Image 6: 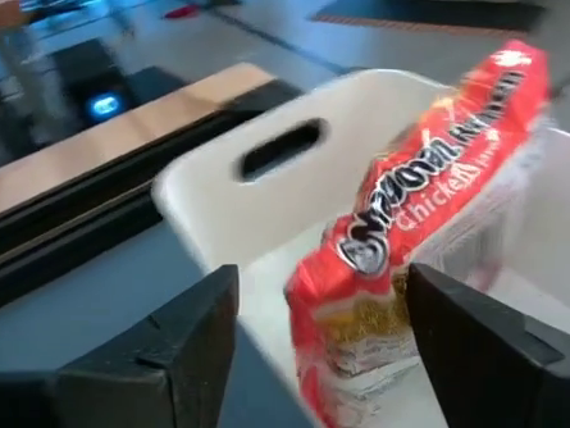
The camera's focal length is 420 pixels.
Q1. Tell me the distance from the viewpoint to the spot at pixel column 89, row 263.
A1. 0.259 m

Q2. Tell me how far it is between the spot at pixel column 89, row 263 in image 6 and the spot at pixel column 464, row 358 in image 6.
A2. 0.237 m

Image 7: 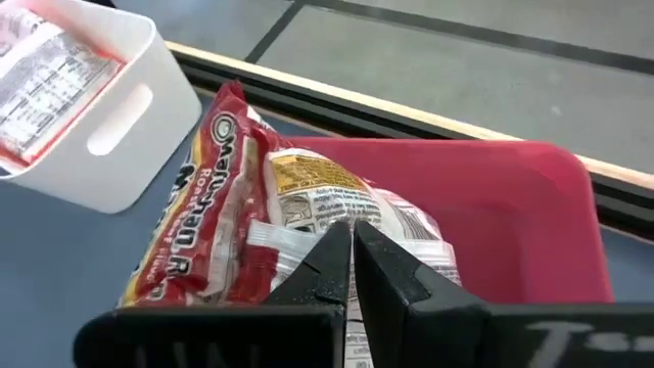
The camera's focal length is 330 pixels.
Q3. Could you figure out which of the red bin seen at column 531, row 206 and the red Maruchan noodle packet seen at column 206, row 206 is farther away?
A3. The red bin

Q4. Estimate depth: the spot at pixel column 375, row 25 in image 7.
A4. 1.489 m

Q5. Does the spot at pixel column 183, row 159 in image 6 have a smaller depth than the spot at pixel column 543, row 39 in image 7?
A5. Yes

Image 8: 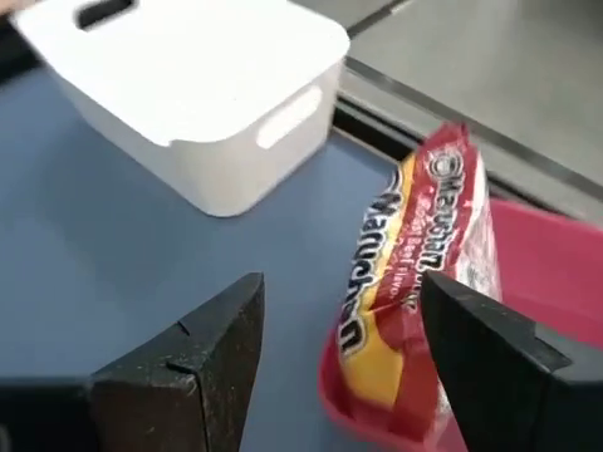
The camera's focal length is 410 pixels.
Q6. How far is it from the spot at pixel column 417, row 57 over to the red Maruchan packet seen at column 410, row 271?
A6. 1.907 m

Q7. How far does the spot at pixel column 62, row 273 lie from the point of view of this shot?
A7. 0.257 m

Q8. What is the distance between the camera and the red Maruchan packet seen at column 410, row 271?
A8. 0.151 m

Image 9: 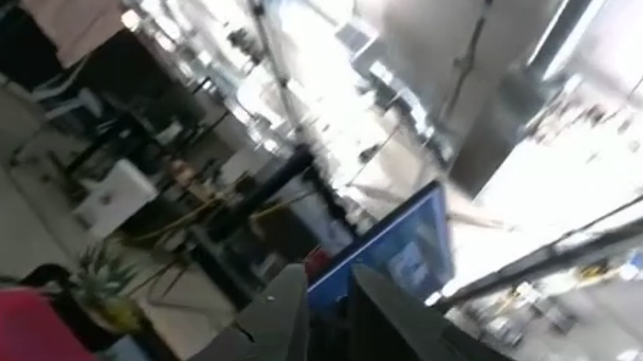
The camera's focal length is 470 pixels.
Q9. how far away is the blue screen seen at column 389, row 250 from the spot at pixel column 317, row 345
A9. 0.650 m

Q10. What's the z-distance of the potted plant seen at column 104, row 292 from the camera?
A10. 0.558 m

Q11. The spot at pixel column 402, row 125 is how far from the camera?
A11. 3.941 m

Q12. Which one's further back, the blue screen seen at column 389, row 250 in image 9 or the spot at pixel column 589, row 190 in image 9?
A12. The spot at pixel column 589, row 190 in image 9

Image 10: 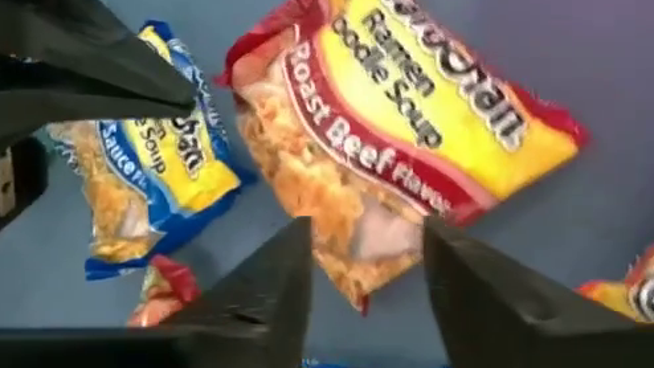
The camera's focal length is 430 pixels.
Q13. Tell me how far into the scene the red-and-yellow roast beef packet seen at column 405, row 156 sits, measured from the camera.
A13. 0.153 m

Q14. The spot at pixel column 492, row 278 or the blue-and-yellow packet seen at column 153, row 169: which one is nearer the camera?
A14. The spot at pixel column 492, row 278

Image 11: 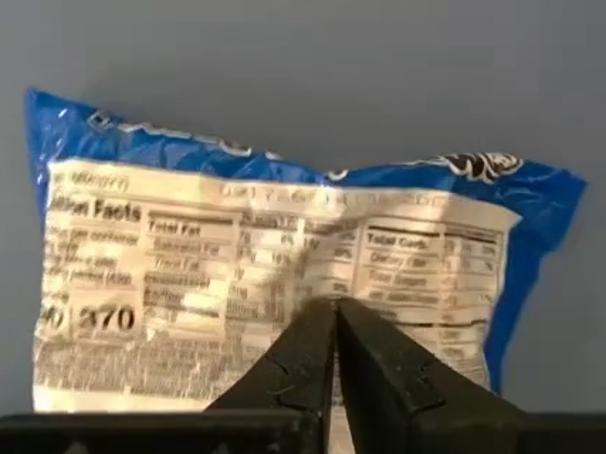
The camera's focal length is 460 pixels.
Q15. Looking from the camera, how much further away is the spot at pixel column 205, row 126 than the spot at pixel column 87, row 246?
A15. 0.020 m

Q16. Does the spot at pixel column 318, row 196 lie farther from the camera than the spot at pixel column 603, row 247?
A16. No

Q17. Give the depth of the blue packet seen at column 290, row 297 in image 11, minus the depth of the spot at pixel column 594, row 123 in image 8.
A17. -1.499 m

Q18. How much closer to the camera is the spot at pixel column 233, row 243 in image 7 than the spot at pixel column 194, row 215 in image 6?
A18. 0.055 m

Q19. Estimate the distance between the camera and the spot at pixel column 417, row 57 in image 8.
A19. 1.822 m

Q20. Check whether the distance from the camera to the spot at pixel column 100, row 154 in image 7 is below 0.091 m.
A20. No

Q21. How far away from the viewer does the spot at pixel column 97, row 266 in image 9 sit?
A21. 0.576 m

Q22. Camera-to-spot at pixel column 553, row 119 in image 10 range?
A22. 0.146 m

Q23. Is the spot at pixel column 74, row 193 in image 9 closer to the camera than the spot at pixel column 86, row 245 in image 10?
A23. No

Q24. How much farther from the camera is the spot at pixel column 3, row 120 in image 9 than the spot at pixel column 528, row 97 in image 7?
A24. 3.090 m

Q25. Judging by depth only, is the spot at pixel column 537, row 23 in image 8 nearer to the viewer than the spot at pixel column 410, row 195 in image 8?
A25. No

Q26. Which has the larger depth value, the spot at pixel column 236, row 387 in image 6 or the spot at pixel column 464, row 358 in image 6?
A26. The spot at pixel column 236, row 387 in image 6

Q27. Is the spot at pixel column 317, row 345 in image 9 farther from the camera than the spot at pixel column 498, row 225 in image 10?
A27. Yes

